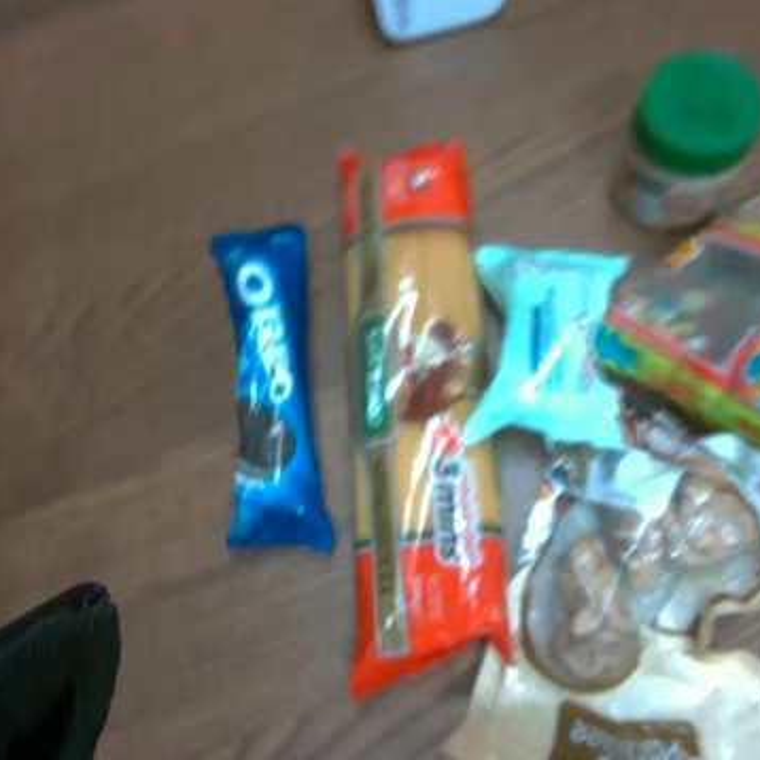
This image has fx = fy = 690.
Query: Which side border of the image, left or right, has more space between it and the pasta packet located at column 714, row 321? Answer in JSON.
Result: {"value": "left"}
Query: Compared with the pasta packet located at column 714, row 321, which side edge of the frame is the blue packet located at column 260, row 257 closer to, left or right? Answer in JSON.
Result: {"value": "left"}
